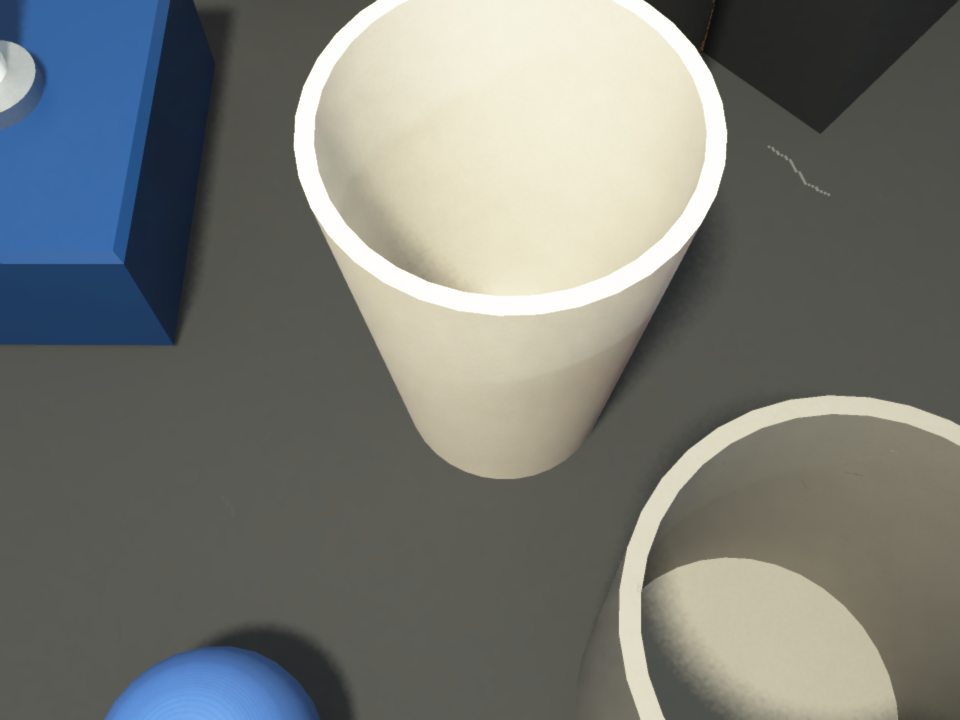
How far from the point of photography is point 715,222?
0.904 ft

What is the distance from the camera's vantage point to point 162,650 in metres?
0.23

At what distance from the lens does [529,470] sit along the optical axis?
24.2 centimetres

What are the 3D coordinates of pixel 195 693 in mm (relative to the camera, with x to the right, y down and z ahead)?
(-50, 58, 188)

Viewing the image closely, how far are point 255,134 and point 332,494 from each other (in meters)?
0.10

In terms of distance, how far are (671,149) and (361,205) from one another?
56mm

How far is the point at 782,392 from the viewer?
0.26 metres

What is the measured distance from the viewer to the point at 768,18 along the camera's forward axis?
0.892ft

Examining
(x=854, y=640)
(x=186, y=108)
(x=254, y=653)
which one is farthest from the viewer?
(x=186, y=108)

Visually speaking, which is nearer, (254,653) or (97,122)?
(254,653)

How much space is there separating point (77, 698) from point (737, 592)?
5.59 inches

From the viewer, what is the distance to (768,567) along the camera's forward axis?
23.3 centimetres

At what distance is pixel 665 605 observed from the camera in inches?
9.05

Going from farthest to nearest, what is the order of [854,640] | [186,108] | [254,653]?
[186,108] → [854,640] → [254,653]

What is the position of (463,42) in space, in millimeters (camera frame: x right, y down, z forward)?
(-3, -56, 190)

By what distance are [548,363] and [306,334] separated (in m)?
0.10

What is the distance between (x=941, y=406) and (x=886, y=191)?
6.1 centimetres

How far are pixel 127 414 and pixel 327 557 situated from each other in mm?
60

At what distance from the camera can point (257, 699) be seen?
19.1 centimetres

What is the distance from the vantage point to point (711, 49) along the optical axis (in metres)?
0.30

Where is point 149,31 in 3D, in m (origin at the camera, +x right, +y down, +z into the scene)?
(-0.077, -0.076, 0.249)

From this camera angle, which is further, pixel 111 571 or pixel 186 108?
pixel 186 108
